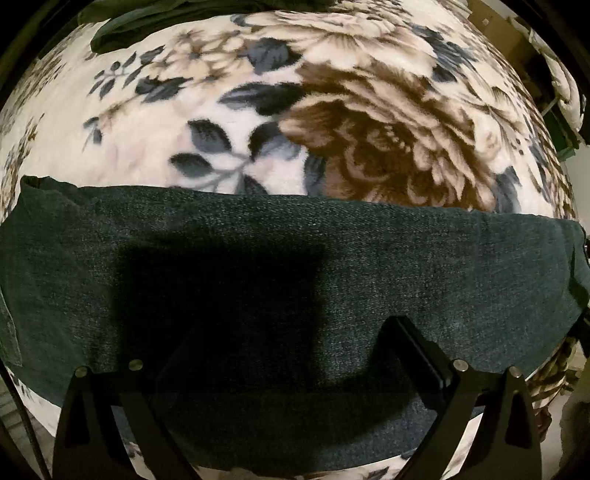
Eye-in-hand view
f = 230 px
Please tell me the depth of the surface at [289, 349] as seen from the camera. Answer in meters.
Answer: Around 0.102 meters
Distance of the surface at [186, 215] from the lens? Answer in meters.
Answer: Around 0.105 meters
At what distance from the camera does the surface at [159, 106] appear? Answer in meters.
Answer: Around 0.111 meters
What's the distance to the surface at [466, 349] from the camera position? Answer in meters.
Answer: Around 0.108 meters
